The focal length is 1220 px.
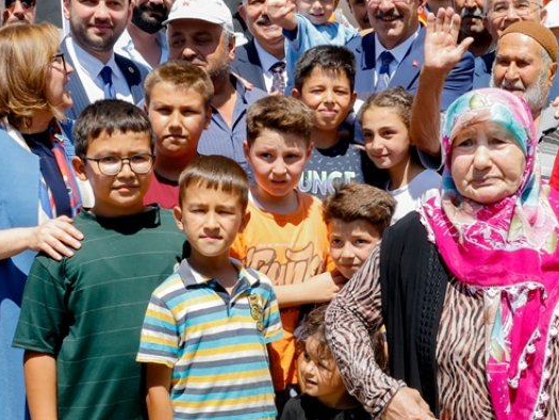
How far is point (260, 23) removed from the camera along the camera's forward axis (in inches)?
234

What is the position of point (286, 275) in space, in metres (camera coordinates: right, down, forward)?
(0.03, 0.22, 4.09)

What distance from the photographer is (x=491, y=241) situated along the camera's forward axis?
318 cm

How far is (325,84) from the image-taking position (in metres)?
4.58

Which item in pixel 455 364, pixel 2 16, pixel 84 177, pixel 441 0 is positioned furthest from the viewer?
pixel 441 0

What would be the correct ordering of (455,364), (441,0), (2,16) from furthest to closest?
(441,0) > (2,16) > (455,364)

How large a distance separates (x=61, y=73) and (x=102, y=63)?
155 cm

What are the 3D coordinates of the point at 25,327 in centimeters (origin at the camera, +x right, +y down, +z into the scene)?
(-73, 34, 353)

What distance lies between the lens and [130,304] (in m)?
3.59

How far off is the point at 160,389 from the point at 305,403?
2.55ft

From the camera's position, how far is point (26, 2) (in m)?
5.75

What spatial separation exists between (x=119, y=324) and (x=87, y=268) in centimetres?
19

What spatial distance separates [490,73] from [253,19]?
1.19 m

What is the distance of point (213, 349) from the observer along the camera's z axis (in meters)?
3.59

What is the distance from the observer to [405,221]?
3348mm

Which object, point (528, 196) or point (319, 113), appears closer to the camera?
point (528, 196)

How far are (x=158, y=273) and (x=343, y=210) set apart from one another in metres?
0.72

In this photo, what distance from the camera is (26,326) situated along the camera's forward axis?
353 centimetres

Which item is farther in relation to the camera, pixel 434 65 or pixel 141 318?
pixel 434 65

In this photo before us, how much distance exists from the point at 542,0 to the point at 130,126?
5.21 meters

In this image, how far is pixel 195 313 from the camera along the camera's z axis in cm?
357

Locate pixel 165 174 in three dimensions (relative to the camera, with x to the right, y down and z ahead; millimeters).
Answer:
(-400, -126, 4306)

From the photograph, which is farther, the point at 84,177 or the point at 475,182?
the point at 84,177
